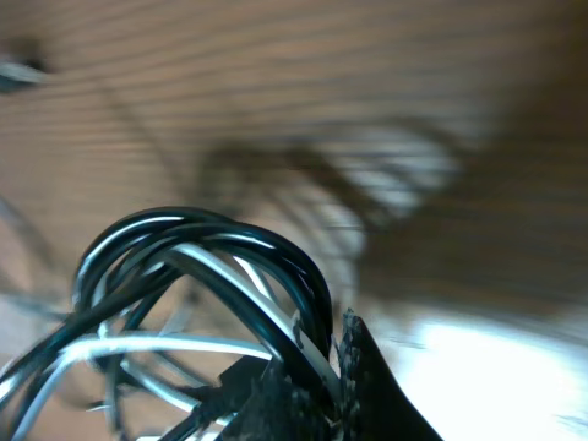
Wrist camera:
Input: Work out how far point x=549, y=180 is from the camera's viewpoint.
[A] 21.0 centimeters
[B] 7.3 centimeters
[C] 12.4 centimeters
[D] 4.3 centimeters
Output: B
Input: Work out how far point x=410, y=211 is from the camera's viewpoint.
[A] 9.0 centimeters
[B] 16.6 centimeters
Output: A
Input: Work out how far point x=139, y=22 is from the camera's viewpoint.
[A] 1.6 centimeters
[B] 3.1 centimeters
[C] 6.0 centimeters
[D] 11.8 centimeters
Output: D
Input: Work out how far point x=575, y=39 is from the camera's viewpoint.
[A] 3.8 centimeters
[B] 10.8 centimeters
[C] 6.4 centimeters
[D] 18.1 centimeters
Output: C
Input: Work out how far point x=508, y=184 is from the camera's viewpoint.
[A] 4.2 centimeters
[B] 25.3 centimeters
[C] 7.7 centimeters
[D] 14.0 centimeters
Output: C
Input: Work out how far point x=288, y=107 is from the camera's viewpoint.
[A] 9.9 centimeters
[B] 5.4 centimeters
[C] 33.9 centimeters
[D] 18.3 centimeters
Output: A
